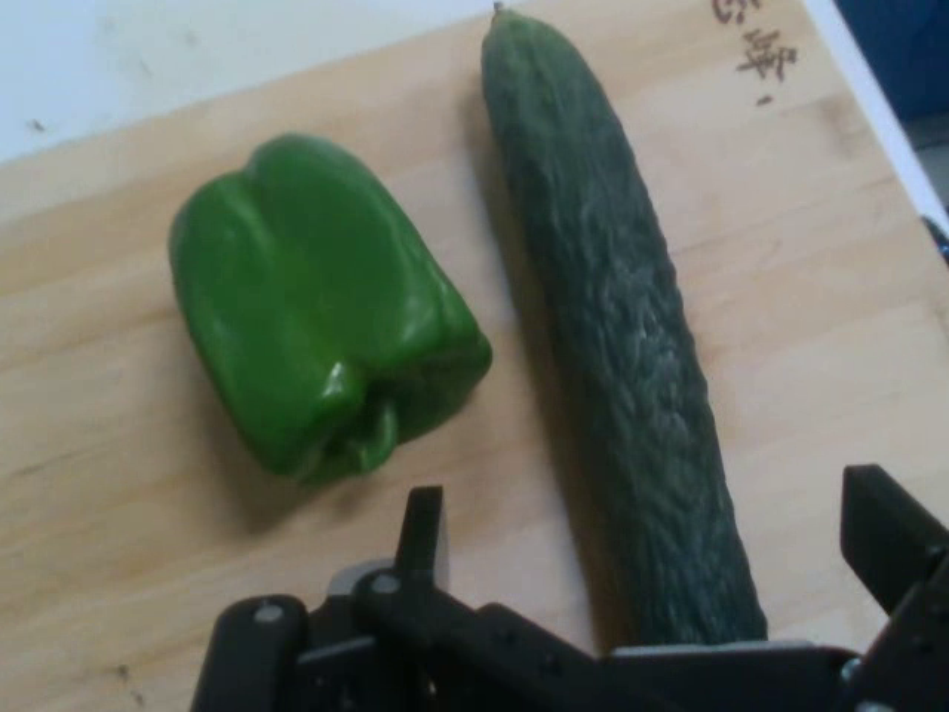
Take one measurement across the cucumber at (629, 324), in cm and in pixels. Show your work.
Actual size ≈ 3.6 cm
Edges: (553, 345), (682, 310)
Size in pixels = √((682 − 553)² + (345 − 310)²) = 134 px
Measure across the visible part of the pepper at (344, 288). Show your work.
Actual size ≈ 5.9 cm
Edges: (211, 377), (420, 239)
Size in pixels = √((420 − 211)² + (377 − 239)²) = 250 px
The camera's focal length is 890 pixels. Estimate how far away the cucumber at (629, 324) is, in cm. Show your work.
Distance = focal length × actual size / size in pixels = 890 × 3.6 / 134 = 23.9 cm
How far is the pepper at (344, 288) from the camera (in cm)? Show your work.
Distance = focal length × actual size / size in pixels = 890 × 5.9 / 250 = 21.0 cm
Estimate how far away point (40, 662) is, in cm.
24.7
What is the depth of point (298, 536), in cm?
25.6
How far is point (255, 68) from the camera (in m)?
0.300
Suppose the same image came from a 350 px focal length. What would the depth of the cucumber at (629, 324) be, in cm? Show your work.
Distance = focal length × actual size / size in pixels = 350 × 3.6 / 134 = 9.4 cm
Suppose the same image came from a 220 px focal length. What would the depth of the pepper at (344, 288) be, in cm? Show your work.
Distance = focal length × actual size / size in pixels = 220 × 5.9 / 250 = 5.2 cm
